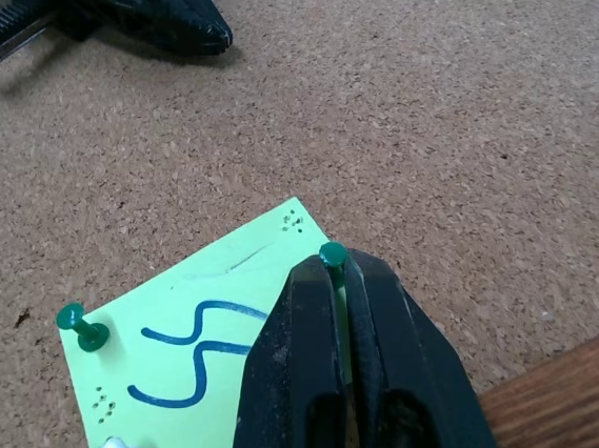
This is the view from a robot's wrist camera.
> What distance separates the surface at [265, 260] from the camera in cm?
Around 11.6 cm
> What depth would a depth sensor at the camera report for the green pushpin near [331, 252] in cm?
Around 10.0 cm
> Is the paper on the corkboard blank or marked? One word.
Marked
> Depth of the surface at [494, 45] minus depth of the surface at [156, 275] in cm?
Around 4.5 cm
> How far back from the lens is the green note near [188, 354] in cm?
Around 10.3 cm
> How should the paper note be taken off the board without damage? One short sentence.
Pull out every pin holding it straight away from the board first, then lift the paper gently by an edge.
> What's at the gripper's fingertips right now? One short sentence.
A green pushpin is between the tips of the black gripper fingers.
